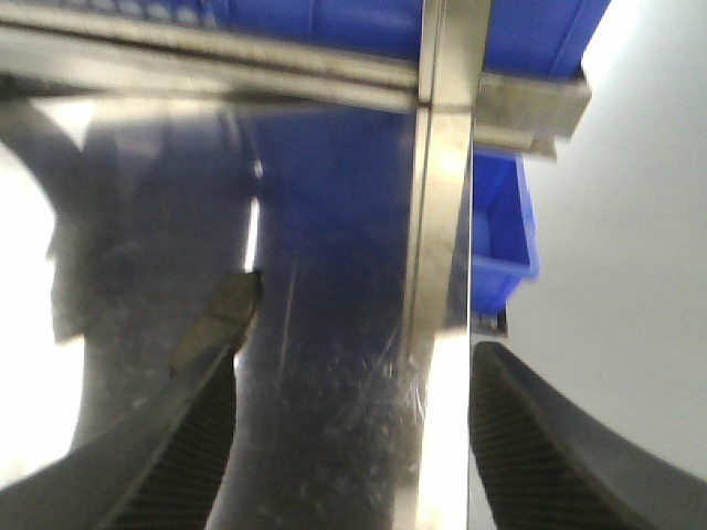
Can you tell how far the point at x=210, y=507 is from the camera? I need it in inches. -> 4.4 inches
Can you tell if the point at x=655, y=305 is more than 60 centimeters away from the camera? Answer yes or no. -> Yes
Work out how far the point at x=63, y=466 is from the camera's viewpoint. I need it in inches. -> 2.8 inches
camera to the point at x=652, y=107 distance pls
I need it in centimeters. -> 205.0 centimeters
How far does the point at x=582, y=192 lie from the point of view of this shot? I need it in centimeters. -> 173.2 centimeters
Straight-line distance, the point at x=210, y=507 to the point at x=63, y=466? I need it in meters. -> 0.049 meters
